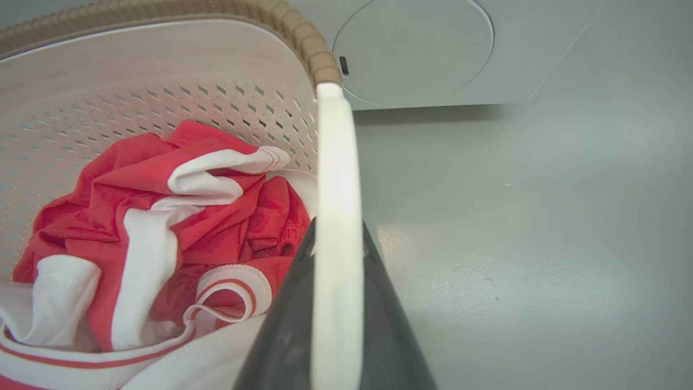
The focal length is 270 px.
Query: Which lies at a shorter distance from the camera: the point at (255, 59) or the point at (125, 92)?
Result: The point at (255, 59)
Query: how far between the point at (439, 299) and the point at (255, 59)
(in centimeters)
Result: 20.9 cm
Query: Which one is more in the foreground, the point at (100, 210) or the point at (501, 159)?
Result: The point at (100, 210)
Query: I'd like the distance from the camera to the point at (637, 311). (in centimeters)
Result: 18.2 cm
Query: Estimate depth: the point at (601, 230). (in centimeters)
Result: 20.2 cm
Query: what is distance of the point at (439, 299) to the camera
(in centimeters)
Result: 20.9 cm
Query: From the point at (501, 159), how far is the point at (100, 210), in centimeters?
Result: 31.2 cm
